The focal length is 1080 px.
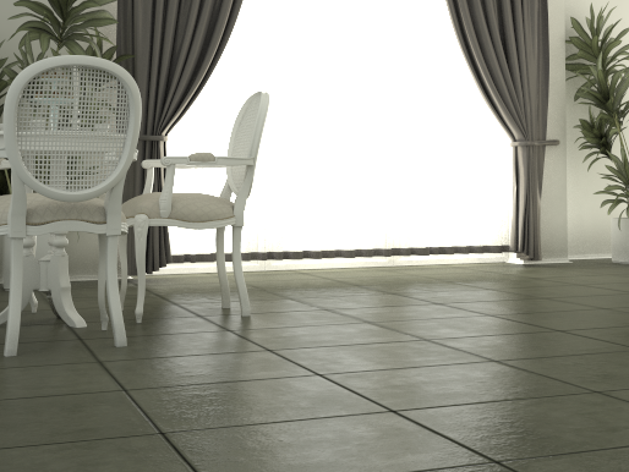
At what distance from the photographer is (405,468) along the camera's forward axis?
88.5 inches

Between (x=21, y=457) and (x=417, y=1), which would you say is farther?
(x=417, y=1)

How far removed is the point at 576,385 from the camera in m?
3.12

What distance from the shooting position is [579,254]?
886 centimetres

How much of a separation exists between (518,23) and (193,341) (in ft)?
15.4

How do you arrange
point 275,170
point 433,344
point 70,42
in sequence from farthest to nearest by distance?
point 275,170 > point 70,42 > point 433,344

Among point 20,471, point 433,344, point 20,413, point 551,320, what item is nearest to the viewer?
point 20,471

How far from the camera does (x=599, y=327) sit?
14.5 ft

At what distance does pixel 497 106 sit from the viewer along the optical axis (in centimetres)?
795

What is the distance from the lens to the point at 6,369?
3.67 meters

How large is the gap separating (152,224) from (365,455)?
2.69 meters

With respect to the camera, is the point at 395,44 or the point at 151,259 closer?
the point at 151,259

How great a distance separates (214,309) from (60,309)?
81cm

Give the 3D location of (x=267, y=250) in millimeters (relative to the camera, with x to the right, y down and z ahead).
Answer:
(-325, 95, 7704)

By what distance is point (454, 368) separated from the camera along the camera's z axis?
3.47m

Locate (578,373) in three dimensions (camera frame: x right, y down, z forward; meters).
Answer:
(0.81, 0.43, 3.32)

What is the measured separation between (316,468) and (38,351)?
206 cm

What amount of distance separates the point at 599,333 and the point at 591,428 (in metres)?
1.75

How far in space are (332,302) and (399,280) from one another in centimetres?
140

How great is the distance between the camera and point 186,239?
7.56m

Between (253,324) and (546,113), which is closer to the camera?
(253,324)

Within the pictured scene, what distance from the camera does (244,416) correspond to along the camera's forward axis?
9.26 feet

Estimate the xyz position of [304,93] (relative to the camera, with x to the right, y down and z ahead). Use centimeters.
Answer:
(-8, -101, 768)
